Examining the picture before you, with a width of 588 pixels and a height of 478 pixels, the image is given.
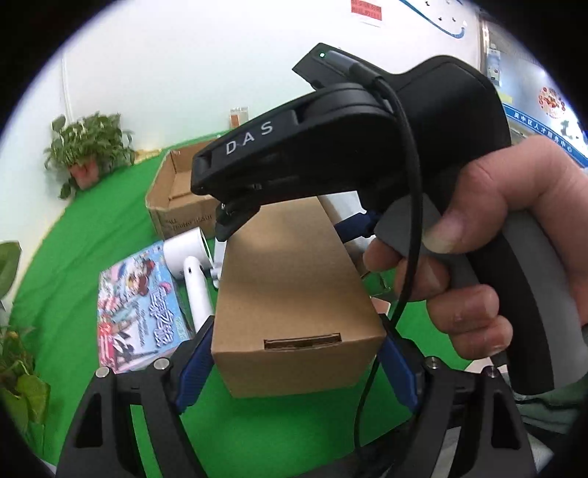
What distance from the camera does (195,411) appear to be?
169mm

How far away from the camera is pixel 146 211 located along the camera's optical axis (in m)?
0.41

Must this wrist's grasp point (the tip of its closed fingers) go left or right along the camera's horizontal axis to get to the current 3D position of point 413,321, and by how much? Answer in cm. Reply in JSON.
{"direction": "right", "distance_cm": 14.2}

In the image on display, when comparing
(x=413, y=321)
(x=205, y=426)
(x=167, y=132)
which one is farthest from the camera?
(x=167, y=132)

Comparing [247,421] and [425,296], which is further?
[247,421]

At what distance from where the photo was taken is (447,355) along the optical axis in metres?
0.20

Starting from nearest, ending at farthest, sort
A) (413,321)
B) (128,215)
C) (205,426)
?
(205,426) → (413,321) → (128,215)

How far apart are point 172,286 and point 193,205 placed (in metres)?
0.12

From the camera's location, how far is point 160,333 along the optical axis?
0.19 meters

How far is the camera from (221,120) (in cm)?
85.2

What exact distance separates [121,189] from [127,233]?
301mm

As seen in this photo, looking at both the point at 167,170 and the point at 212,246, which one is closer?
the point at 212,246

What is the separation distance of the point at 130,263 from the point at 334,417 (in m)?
0.30

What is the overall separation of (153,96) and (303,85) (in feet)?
2.26

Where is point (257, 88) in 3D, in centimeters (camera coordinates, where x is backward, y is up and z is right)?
(-80.8, 73.5, -17.2)

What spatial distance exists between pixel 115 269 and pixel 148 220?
185 millimetres

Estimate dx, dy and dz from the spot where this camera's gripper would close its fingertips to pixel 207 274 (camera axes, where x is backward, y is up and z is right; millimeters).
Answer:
(-147, 6, -114)

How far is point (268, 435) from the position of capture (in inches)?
6.20

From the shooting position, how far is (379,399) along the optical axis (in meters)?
0.18

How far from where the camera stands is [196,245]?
0.26 m

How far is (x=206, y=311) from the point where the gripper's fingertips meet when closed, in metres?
0.13

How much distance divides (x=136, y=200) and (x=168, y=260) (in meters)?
0.36

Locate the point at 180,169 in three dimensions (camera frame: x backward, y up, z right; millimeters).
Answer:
(-504, 214, -298)

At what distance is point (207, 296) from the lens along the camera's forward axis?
0.763 ft

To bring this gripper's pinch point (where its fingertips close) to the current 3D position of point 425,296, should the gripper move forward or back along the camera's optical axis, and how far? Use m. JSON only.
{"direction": "back", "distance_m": 0.046}

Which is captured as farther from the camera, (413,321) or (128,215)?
(128,215)

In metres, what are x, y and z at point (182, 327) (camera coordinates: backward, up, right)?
(-0.194, -0.074, -0.111)
